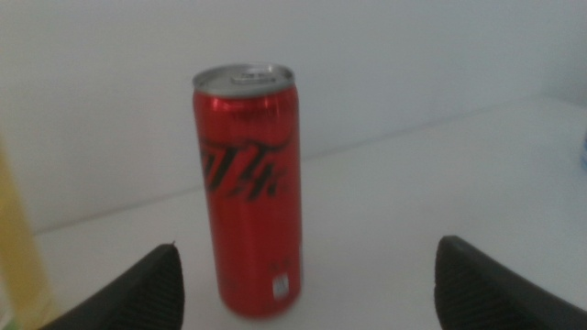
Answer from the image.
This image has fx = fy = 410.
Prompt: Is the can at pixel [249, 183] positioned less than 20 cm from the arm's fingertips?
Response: yes

